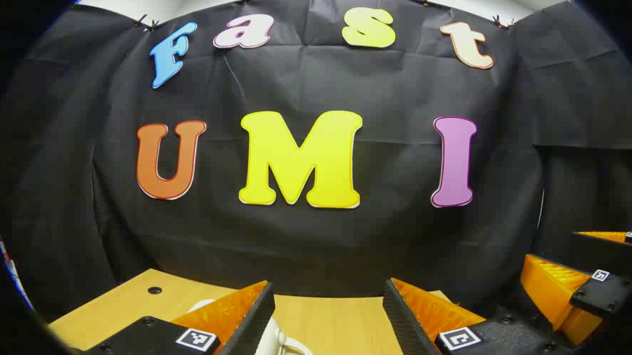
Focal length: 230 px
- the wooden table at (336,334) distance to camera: 42.6 centimeters
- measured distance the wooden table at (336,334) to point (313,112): 66.6 centimeters
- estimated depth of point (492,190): 55.8 centimeters
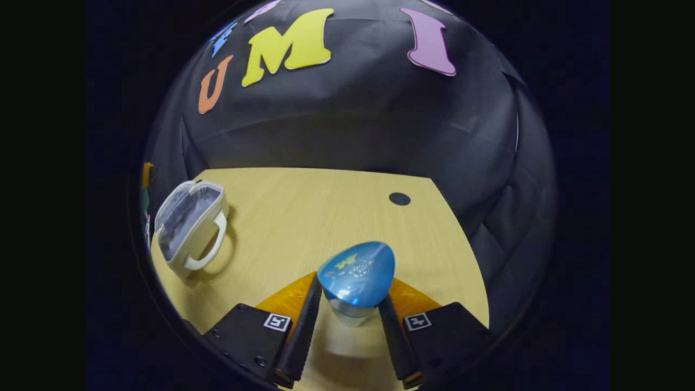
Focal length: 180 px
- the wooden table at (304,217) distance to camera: 36.8 centimeters
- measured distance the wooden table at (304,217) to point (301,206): 4.4 centimeters
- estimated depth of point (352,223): 35.3 centimeters
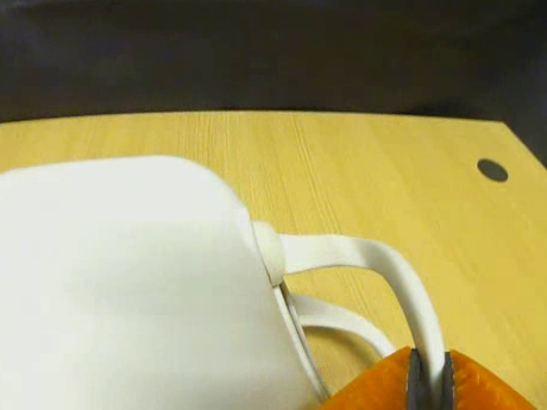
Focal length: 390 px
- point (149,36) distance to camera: 38.8 centimeters
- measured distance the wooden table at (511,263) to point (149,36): 52.0 centimeters
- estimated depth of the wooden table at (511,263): 36.0 centimeters
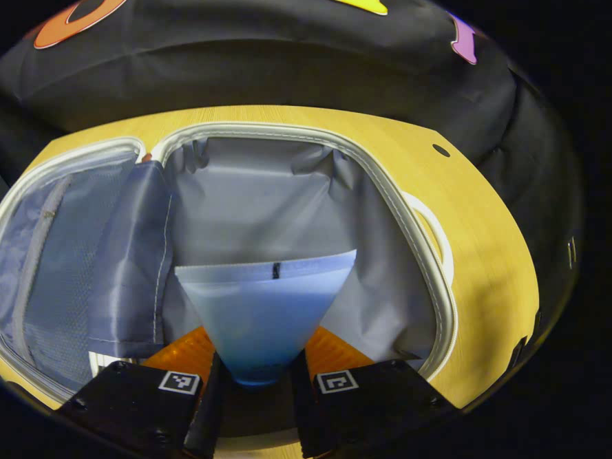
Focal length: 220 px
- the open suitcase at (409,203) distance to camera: 16.3 centimeters
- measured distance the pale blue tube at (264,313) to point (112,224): 11.6 centimeters
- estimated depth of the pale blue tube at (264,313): 6.7 centimeters
